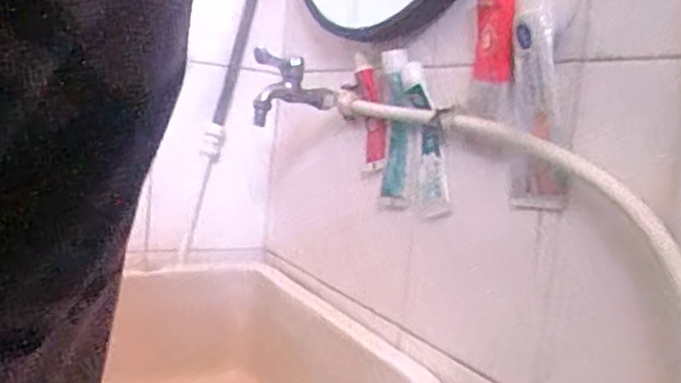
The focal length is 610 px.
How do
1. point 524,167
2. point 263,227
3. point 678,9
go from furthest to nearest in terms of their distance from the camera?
point 263,227, point 524,167, point 678,9

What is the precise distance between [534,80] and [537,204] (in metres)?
0.107

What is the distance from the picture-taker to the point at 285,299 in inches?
38.12

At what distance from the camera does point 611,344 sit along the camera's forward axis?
48.1 cm

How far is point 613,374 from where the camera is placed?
0.481 metres

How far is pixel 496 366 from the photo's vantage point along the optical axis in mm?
585

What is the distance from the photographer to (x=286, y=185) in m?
0.952

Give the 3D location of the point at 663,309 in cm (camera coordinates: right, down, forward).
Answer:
(22.8, 8.3, 43.0)

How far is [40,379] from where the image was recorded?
0.291 m

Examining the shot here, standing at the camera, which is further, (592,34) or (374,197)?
(374,197)

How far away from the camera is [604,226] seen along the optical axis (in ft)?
1.520

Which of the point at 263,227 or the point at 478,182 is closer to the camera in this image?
the point at 478,182

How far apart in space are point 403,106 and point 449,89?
3.16 inches

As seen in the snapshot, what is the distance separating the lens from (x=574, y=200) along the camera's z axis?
491 mm

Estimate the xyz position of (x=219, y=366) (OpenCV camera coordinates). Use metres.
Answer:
(-0.210, 0.304, 1.062)

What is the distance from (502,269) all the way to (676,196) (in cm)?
17.4

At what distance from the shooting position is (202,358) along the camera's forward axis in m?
1.082

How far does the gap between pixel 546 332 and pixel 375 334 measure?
0.845 feet

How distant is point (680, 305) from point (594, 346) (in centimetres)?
10.0

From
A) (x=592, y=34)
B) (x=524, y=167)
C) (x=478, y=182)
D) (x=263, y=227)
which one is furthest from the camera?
(x=263, y=227)

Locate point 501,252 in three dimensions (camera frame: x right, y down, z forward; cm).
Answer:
(15.2, 5.8, 57.5)

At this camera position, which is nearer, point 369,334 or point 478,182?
point 478,182

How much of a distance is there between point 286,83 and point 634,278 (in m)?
0.451
